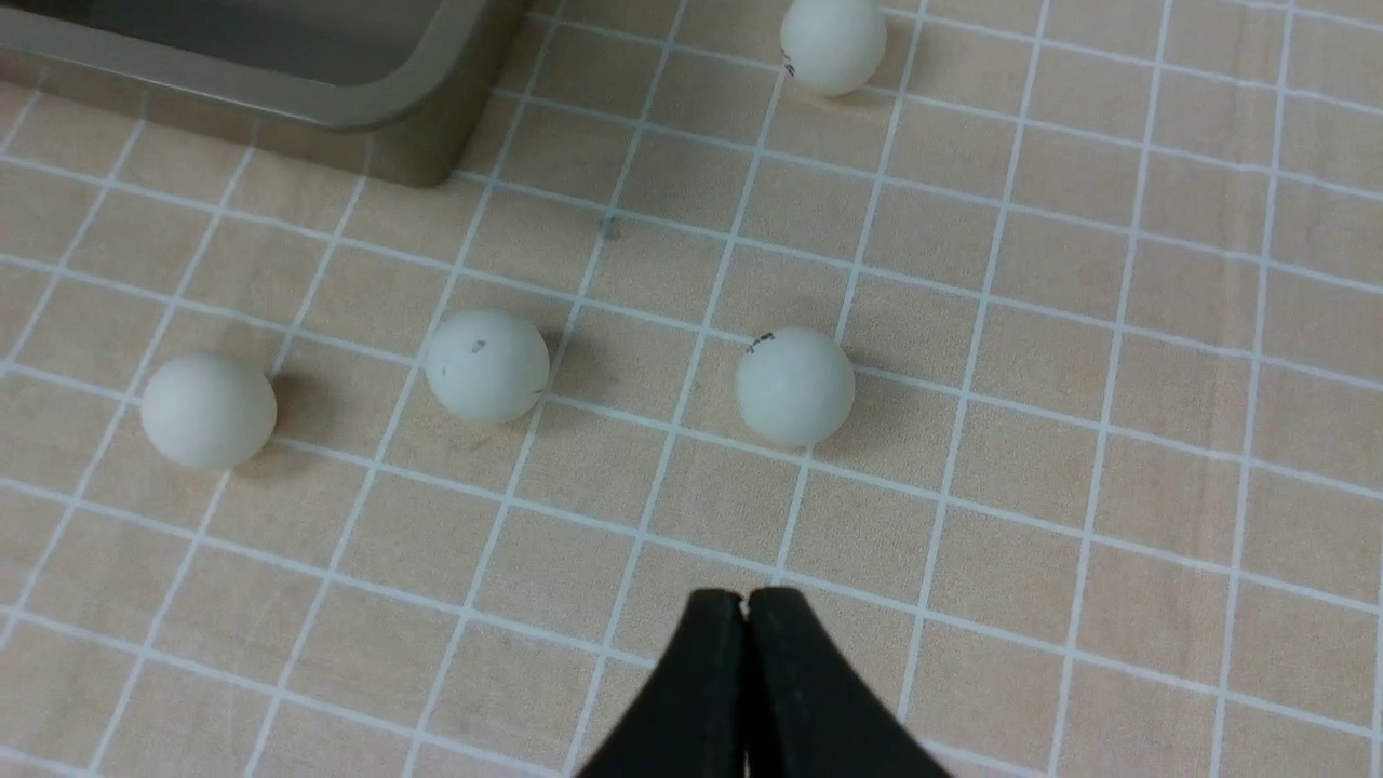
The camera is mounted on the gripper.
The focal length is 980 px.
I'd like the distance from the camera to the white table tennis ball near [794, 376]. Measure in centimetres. Depth: 30.9 centimetres.
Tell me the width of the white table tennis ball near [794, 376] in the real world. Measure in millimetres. Around 38 millimetres, I'd say.
